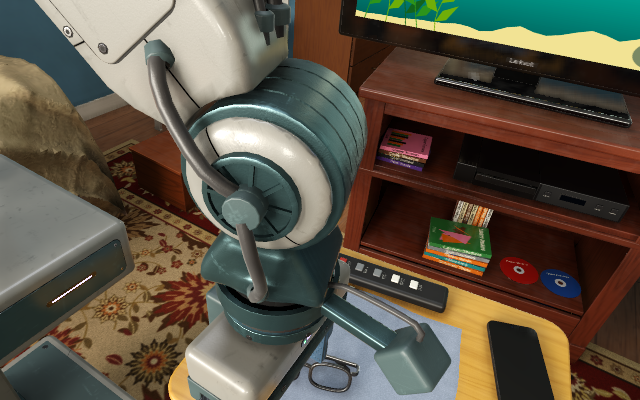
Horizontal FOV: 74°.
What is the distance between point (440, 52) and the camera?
1.191 metres

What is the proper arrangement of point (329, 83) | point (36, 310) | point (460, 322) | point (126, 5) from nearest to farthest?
1. point (126, 5)
2. point (329, 83)
3. point (36, 310)
4. point (460, 322)

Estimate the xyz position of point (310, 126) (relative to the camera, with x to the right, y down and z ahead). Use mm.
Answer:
(-3, -27, 153)

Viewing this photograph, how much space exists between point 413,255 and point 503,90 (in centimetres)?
57.0

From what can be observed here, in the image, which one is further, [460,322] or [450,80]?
[450,80]

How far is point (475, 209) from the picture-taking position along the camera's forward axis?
1.409m

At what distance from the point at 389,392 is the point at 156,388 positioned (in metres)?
0.873

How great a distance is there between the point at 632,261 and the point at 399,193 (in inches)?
30.47

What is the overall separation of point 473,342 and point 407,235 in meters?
0.848

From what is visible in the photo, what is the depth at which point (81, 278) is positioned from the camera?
50.4 centimetres

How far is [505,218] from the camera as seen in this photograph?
5.192ft

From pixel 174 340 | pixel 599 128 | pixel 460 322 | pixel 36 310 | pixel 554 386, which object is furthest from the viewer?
pixel 174 340

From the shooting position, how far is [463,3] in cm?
110.4

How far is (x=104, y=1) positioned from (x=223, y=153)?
0.064 metres

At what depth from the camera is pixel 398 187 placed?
1.692m

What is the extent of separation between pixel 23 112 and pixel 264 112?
54.72 inches

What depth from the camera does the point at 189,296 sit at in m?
1.437

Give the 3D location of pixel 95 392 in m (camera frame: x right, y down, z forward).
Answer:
(-0.478, 0.410, 0.901)

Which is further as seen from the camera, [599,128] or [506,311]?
[599,128]

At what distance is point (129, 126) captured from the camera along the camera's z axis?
2353 mm

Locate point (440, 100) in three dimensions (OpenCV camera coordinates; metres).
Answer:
(0.305, -0.252, 1.073)

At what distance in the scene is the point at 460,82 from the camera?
1.128 meters
